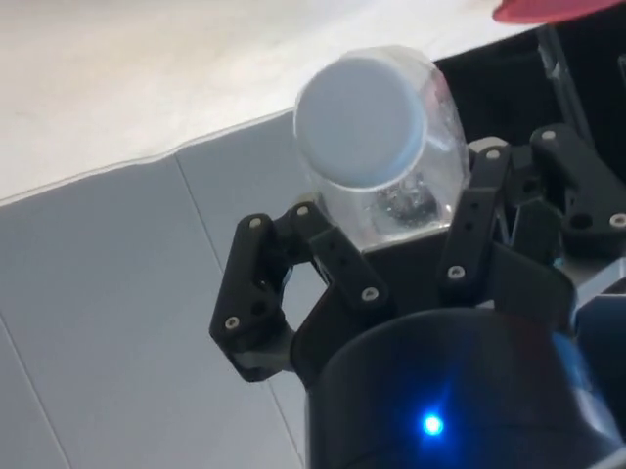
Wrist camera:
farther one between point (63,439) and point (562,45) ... point (562,45)
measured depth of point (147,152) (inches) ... 21
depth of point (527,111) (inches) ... 65
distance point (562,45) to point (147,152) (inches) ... 62
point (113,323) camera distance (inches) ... 42
